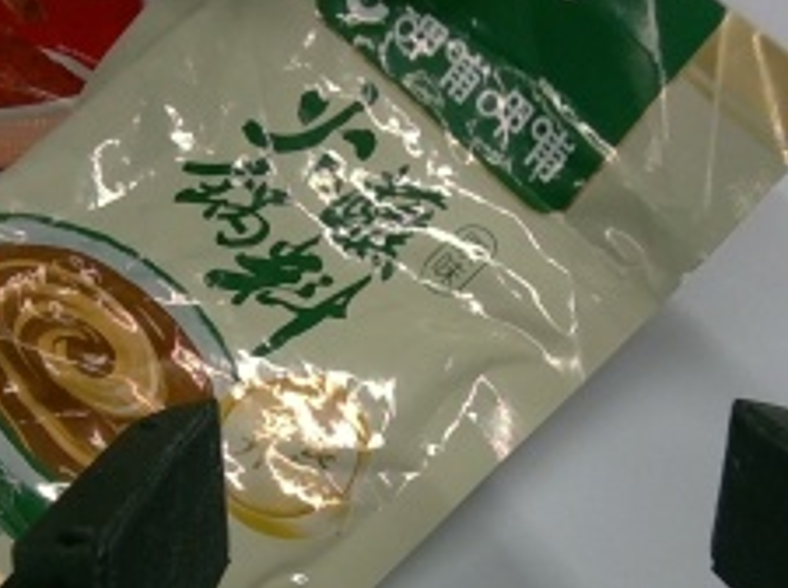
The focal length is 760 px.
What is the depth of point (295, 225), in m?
0.160
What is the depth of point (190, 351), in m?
0.142
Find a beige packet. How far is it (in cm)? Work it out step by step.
Position in the image: (341, 232)
Opposite edges: (96, 79), (482, 475)
Size in pixels = √((482 - 96)² + (475 - 79)²) = 553 px
Real size ≈ 12.0 cm
Depth = focal length · real size / size in pixels = 760 · 12.0 / 553 = 16.5 cm
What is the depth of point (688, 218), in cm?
15.9
